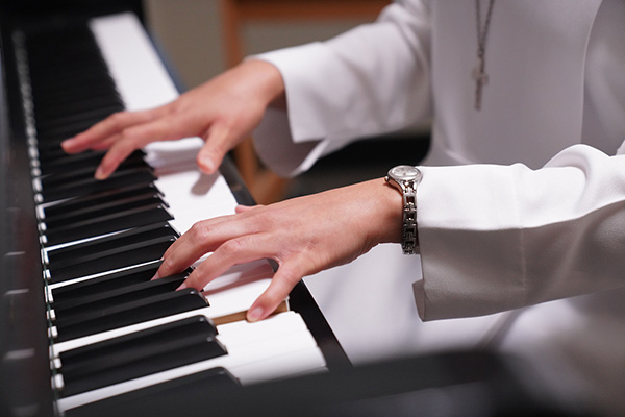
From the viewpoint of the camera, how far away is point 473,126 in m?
0.95

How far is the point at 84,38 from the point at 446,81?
805 mm

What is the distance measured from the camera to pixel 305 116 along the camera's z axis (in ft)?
3.46

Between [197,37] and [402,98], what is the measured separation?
178cm

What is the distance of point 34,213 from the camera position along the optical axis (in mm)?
757

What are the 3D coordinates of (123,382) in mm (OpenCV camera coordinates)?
(-148, 136, 508)

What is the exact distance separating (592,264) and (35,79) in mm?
1003

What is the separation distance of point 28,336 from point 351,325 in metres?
0.42

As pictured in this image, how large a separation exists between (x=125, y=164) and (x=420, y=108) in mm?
518

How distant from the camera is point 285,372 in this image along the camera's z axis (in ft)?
1.67

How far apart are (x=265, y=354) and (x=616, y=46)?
1.67 feet

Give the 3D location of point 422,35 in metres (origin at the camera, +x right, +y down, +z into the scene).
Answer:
(0.19, -0.29, 1.10)

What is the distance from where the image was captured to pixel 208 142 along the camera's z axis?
2.83 ft

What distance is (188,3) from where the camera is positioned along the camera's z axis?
2650 millimetres

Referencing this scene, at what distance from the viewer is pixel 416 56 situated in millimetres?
1112

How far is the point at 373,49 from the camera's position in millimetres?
1086

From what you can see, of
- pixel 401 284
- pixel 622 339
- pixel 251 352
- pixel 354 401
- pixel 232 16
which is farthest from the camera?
pixel 232 16

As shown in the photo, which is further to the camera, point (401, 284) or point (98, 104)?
point (98, 104)

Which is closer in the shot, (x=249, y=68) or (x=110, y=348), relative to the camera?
(x=110, y=348)

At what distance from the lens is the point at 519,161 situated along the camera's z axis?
0.88 metres

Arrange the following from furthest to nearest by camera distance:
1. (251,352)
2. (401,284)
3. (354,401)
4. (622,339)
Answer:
(401,284) → (622,339) → (251,352) → (354,401)

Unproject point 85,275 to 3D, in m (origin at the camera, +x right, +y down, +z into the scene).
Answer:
(-0.23, 0.07, 0.65)

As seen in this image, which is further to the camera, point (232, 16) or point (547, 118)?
point (232, 16)
